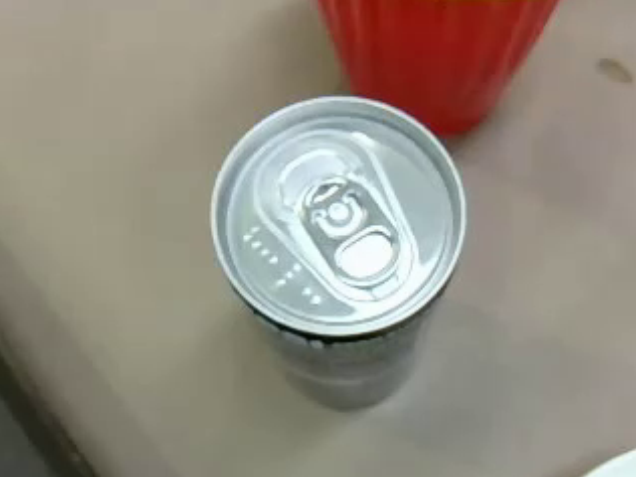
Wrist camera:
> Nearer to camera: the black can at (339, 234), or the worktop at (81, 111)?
The black can.
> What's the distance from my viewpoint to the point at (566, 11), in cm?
Approximately 29.7cm.
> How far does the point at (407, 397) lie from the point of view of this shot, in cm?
Approximately 24.2cm.
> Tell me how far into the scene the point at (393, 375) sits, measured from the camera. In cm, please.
Approximately 20.2cm.
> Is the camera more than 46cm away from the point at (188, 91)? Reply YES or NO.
NO.
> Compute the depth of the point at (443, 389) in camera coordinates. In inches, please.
Approximately 9.6in.
